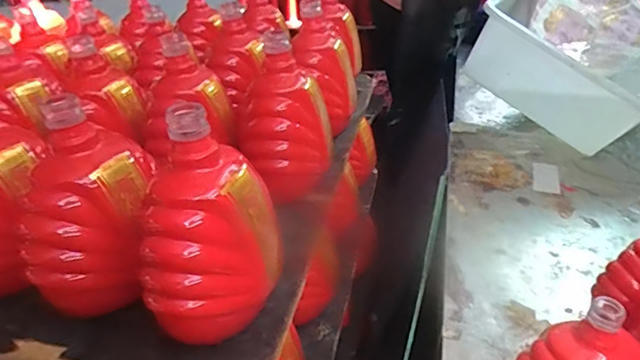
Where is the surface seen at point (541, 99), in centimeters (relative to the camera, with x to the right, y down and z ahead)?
(45.2, -16.4, 98.5)

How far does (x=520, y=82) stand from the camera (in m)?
0.98

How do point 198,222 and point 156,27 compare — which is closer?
point 198,222

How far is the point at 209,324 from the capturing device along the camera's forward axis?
341mm

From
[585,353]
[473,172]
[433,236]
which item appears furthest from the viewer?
[473,172]

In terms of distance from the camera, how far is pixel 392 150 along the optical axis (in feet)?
4.79

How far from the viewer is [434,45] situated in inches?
55.32

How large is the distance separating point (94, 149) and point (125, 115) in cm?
14.2

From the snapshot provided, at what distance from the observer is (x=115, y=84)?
0.51 metres

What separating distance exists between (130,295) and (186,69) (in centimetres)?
22.7

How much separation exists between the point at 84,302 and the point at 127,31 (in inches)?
17.48

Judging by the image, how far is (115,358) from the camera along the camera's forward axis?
353 millimetres

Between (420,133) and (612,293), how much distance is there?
92.8cm

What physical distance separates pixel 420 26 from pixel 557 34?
35.4 cm

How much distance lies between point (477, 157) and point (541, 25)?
0.46 m

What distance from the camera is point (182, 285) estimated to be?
1.037 ft

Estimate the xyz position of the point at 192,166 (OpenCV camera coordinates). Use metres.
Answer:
(-0.084, -0.009, 0.320)

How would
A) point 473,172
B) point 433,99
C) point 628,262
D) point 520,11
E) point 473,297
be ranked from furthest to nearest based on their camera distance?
point 433,99, point 520,11, point 473,172, point 473,297, point 628,262

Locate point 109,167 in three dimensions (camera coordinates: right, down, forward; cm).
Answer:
(-15.5, -0.9, 35.5)

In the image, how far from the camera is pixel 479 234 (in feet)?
2.52

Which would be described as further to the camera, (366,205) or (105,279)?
(366,205)

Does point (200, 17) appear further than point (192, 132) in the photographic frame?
Yes

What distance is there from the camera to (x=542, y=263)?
0.71 metres
